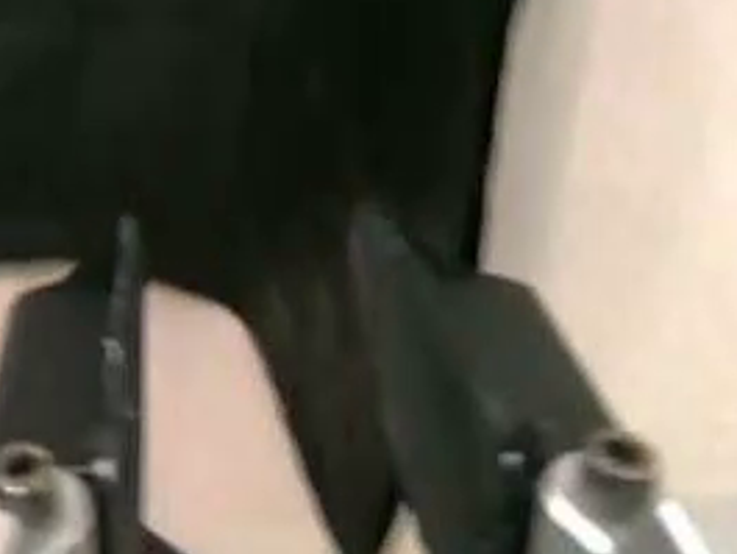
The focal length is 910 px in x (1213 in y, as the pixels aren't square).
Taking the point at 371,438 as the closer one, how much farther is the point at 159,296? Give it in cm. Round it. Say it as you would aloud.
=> Thirteen centimetres.
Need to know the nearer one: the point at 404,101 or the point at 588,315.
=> The point at 404,101.
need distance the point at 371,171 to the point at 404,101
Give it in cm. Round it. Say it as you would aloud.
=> Three centimetres.
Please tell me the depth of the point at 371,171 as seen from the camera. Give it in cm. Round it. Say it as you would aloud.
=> Thirty-three centimetres.
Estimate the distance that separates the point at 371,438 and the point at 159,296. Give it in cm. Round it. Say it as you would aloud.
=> Eighteen centimetres.
